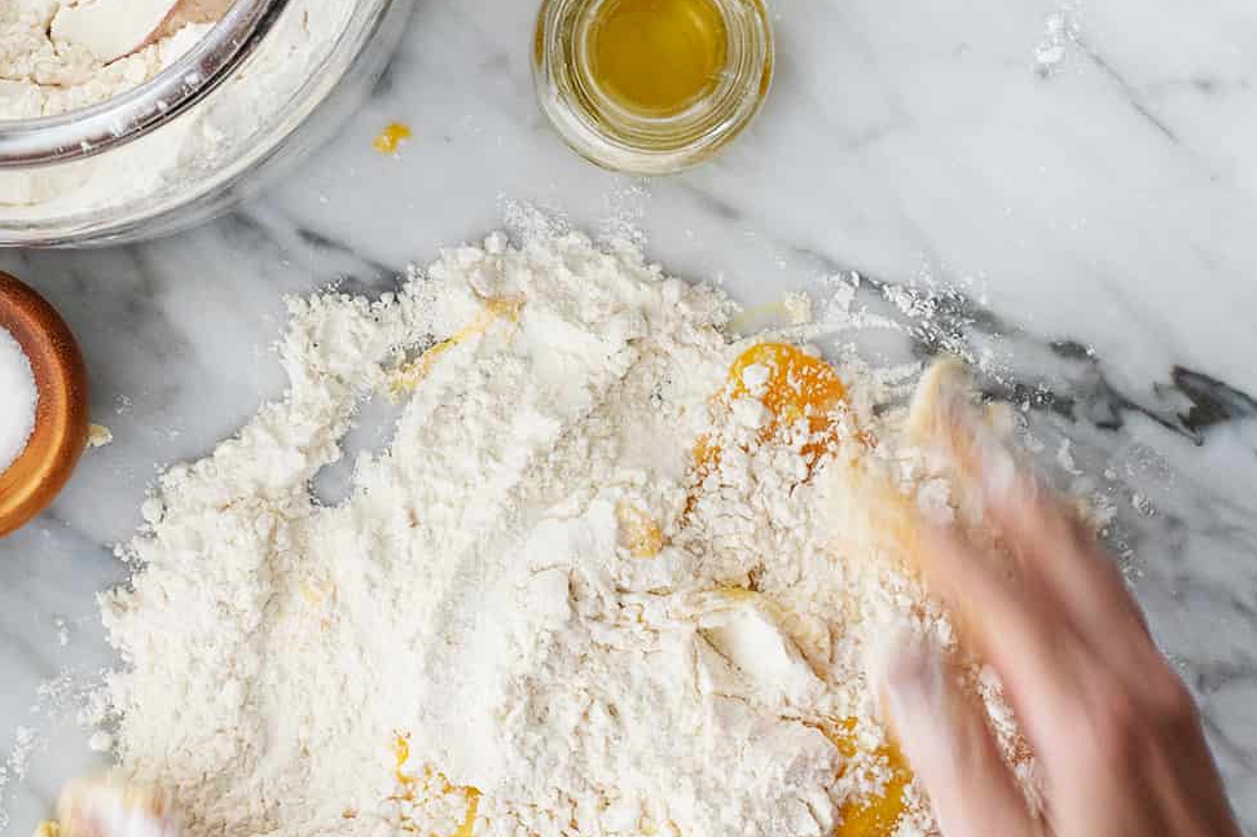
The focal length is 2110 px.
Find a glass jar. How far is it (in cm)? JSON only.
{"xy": [651, 53], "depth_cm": 56.1}
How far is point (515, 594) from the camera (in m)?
0.535
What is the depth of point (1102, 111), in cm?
56.7
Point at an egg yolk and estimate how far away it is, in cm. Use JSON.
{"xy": [792, 392], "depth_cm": 55.1}
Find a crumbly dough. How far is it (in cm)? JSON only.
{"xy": [561, 721], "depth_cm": 52.8}
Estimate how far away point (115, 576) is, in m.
0.571
